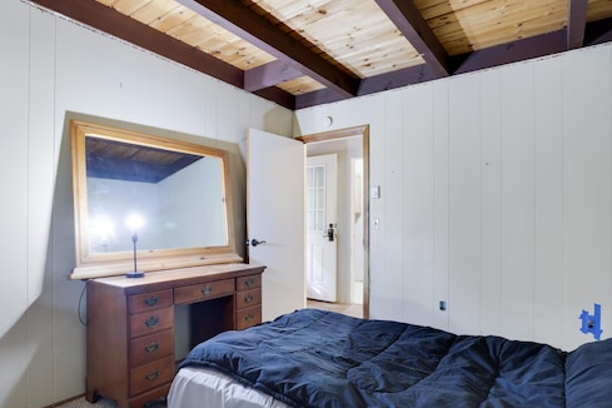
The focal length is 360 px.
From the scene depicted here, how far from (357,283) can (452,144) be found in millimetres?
2827

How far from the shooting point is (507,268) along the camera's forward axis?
9.12 ft

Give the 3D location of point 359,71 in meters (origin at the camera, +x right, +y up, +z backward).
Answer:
(0.52, 1.25, -3.51)

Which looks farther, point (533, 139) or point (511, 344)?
point (533, 139)

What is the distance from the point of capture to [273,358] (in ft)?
4.50

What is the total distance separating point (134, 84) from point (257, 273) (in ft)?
5.50

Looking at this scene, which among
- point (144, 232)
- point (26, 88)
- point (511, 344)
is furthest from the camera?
point (144, 232)

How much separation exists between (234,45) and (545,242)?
284 centimetres

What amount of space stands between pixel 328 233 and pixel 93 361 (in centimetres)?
331

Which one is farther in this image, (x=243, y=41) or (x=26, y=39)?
(x=243, y=41)

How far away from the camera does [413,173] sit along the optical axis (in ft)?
10.8

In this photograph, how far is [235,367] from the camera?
135 cm

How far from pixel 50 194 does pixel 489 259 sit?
3.13 m

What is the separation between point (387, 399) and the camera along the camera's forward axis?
3.50 feet

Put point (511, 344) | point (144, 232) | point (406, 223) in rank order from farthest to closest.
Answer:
point (406, 223) → point (144, 232) → point (511, 344)

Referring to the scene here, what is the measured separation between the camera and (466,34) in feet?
9.08

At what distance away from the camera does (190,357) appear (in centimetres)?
152

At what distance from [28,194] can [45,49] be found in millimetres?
888

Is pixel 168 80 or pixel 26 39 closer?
pixel 26 39

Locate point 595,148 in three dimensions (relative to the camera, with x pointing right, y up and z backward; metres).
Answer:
(2.03, 0.39, -2.50)

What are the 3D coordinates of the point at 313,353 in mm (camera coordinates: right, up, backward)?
(33, -616, -1466)

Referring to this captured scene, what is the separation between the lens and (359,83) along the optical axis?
3689 mm

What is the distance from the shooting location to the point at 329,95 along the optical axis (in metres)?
3.85
